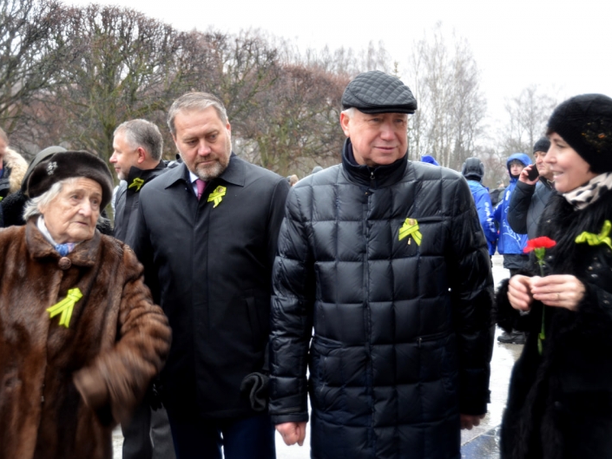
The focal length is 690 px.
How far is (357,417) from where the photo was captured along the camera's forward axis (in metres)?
2.72

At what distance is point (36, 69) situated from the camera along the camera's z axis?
617 inches

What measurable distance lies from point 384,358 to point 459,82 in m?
37.8

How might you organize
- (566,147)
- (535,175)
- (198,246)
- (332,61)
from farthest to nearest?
(332,61) → (535,175) → (198,246) → (566,147)

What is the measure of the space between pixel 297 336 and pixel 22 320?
1.10m

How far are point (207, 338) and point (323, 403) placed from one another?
0.69 metres

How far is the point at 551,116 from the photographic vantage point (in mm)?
2801

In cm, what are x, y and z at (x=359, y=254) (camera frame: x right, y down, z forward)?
(21, 10, 274)

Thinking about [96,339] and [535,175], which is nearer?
[96,339]

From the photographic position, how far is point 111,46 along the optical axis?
57.5ft

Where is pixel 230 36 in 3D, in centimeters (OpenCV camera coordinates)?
(-276, -707, 2508)

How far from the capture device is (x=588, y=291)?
2.43 metres

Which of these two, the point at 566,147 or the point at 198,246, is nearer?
the point at 566,147

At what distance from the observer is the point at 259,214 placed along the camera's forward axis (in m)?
3.27

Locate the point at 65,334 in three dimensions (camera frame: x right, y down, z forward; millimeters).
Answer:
(-959, 419, 2728)

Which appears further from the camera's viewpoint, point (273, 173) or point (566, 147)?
point (273, 173)

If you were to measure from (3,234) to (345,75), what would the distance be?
1300 inches

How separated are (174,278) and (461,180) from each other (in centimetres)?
140

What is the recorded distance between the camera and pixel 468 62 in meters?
38.8

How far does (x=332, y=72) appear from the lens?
3684cm

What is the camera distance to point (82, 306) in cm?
278

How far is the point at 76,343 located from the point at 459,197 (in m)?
1.65

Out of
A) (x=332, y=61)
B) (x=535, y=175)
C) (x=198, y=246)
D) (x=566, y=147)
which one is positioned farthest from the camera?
(x=332, y=61)
